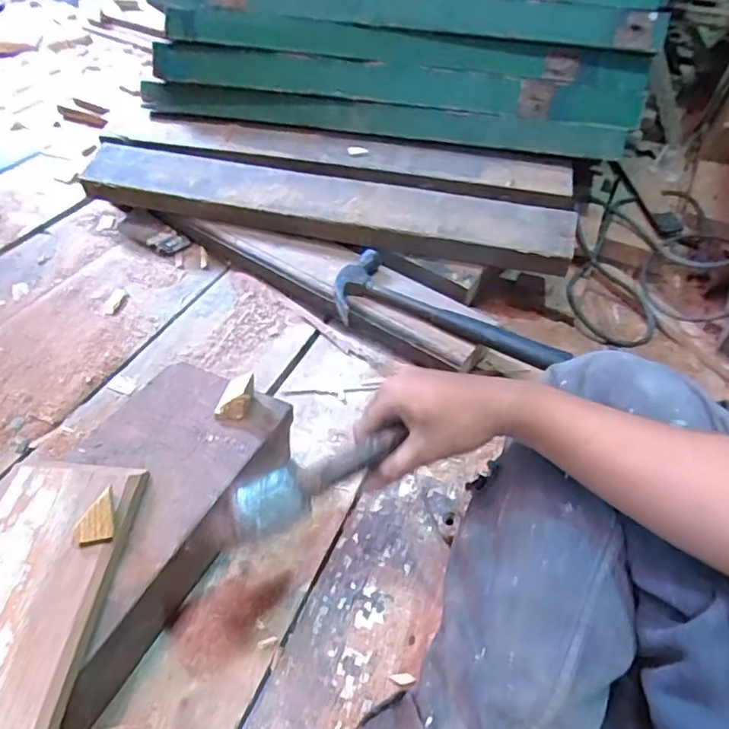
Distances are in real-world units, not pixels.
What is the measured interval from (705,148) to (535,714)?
120.1 centimetres

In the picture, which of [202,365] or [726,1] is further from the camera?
[726,1]

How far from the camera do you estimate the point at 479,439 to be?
1.335ft

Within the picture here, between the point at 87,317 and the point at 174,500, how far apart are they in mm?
415

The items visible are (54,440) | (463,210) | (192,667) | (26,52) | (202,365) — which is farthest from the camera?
(26,52)

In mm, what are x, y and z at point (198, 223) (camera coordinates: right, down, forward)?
(-262, -223, 909)

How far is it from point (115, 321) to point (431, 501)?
1.647ft

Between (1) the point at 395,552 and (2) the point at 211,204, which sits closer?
(1) the point at 395,552

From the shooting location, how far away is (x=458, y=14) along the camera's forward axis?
0.860 m

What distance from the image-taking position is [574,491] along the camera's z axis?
0.411m

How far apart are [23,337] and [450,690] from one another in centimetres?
67.2

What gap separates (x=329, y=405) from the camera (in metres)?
0.709

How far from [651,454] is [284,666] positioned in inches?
13.43

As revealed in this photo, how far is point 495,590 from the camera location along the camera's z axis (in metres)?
0.397

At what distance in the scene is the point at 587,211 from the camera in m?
0.967

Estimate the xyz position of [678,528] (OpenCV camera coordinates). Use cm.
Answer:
(19.1, 10.0, 34.9)

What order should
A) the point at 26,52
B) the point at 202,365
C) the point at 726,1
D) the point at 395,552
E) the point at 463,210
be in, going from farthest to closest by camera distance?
the point at 726,1, the point at 26,52, the point at 463,210, the point at 202,365, the point at 395,552

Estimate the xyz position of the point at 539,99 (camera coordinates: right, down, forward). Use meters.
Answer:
(0.267, -0.403, 0.875)

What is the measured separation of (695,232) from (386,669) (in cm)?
89.0

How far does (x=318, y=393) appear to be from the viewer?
0.721m

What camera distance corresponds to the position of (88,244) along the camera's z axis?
948 mm

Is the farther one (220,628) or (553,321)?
(553,321)

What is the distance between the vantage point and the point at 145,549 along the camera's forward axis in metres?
0.462
